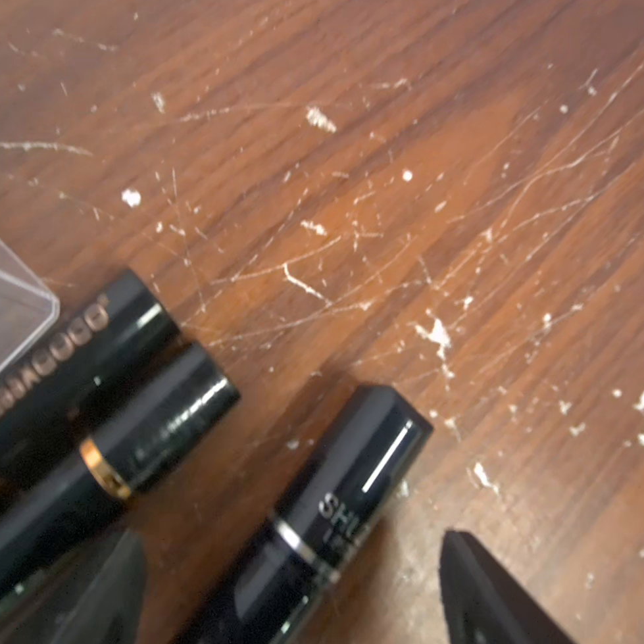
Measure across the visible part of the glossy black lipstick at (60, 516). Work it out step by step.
Physical size ≈ 1.4 cm
Opposite edges: (35, 486), (81, 541)
Size in the image = √((81 − 35)² + (541 − 486)²) = 72 px
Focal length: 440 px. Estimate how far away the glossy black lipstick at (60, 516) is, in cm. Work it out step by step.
Depth = focal length × physical size ÷ size in the image = 440 × 1.4 ÷ 72 = 8.6 cm
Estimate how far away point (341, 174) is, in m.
0.13
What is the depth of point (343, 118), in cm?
13.6
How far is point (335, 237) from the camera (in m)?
0.13
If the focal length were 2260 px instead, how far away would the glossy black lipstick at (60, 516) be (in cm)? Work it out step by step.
Depth = focal length × physical size ÷ size in the image = 2260 × 1.4 ÷ 72 = 43.9 cm
